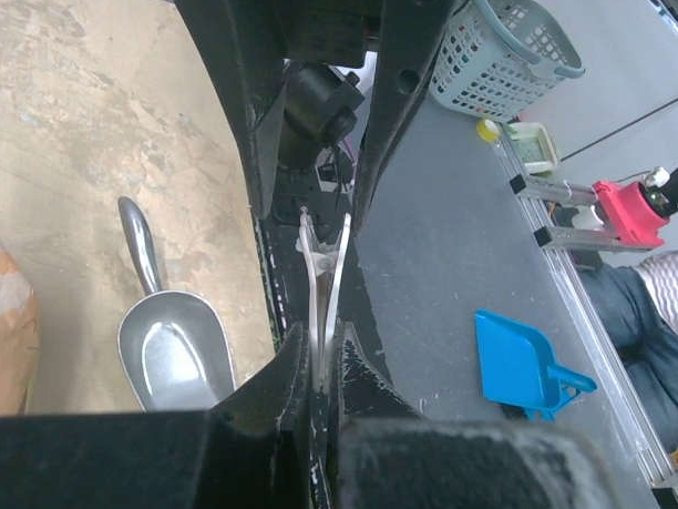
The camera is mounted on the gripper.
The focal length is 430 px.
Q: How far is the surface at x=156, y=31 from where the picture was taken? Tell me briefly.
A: Approximately 54.8cm.
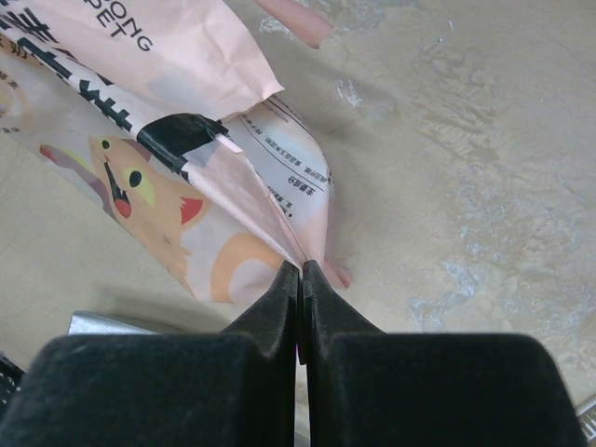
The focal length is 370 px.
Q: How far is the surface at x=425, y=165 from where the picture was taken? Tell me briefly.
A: Approximately 26.5cm.
